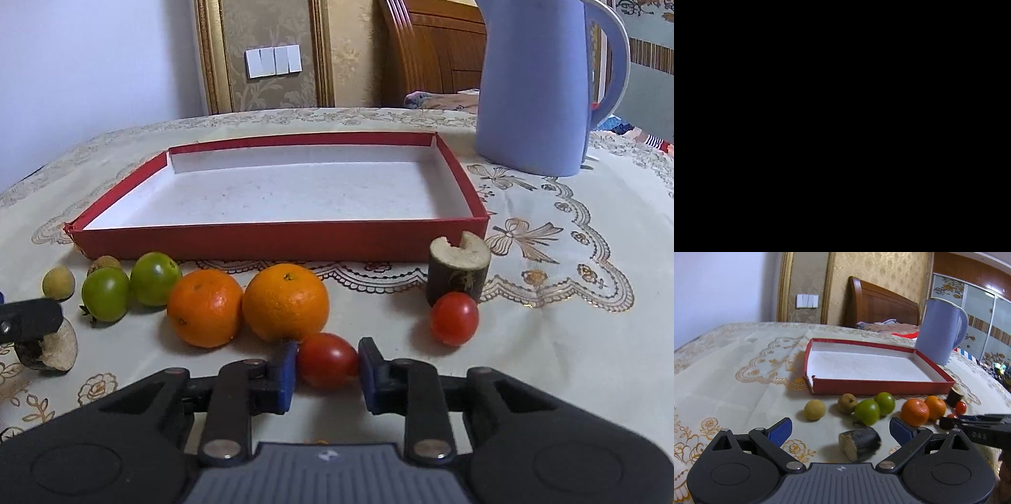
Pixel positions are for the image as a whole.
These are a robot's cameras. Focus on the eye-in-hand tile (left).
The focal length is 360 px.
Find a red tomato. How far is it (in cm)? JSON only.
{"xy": [326, 359], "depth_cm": 14.5}
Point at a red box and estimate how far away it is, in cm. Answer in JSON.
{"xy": [280, 239], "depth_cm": 22.6}
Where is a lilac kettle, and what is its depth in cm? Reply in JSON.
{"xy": [539, 80], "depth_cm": 30.9}
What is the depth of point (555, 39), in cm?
27.7
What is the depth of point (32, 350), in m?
0.14
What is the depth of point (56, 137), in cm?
79.6
